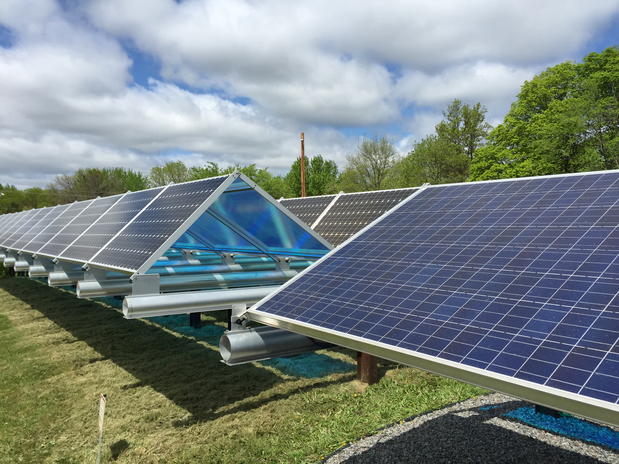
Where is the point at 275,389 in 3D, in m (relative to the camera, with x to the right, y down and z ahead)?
(-0.88, 4.11, 11.35)

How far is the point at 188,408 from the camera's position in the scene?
10258 mm

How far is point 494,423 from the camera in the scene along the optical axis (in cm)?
945

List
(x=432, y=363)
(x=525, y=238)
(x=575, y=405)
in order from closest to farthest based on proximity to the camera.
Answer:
1. (x=575, y=405)
2. (x=432, y=363)
3. (x=525, y=238)

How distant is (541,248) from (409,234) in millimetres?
2271

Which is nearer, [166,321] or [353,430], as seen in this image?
[353,430]

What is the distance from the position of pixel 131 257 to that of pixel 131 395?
405 cm

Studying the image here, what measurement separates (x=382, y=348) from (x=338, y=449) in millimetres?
4881

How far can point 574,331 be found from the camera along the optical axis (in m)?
3.84

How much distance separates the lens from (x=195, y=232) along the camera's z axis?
1412 cm

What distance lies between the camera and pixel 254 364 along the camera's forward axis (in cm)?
1333

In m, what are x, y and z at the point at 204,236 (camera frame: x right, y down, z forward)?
(-3.55, 0.14, 14.72)

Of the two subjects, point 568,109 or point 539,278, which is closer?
point 539,278

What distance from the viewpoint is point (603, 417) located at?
298 cm

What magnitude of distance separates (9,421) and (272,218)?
744 centimetres

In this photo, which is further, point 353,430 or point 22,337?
point 22,337

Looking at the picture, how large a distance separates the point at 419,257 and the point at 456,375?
2770 mm

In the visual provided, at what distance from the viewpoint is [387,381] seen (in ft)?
38.2

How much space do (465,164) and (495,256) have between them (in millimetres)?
58595

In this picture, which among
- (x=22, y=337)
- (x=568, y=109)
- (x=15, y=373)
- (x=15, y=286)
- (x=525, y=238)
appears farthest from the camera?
(x=568, y=109)

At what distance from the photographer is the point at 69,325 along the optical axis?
1872 cm

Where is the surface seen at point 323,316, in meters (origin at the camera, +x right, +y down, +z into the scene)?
(0.17, 1.07, 5.50)

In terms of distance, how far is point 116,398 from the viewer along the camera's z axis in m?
10.8
